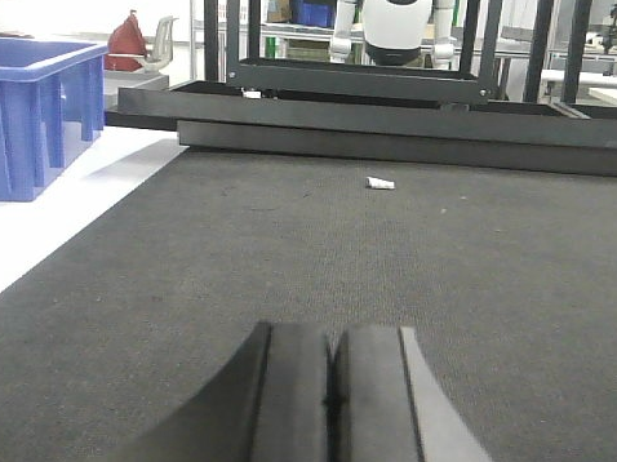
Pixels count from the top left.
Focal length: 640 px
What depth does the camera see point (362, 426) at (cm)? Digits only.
8.6
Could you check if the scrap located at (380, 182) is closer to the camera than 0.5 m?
no
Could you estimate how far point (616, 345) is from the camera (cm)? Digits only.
45.1
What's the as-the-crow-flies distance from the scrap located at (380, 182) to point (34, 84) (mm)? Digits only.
425
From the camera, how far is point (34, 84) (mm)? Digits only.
748
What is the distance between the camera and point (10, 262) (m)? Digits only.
0.614
